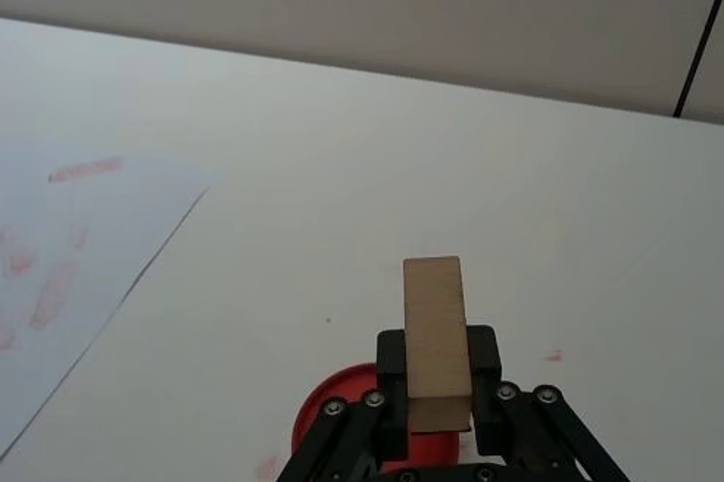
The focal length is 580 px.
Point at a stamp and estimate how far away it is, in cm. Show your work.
Position in the image: (436, 337)
Opposite edges: (431, 257), (442, 431)
Size in pixels = √((442 − 431)² + (431 − 257)²) = 174 px
Actual size ≈ 5.0 cm
Distance from the camera = focal length × actual size ÷ size in pixels = 580 × 5.0 ÷ 174 = 16.7 cm
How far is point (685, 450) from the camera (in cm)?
23.9
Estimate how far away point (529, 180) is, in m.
0.347
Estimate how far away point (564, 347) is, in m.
0.271
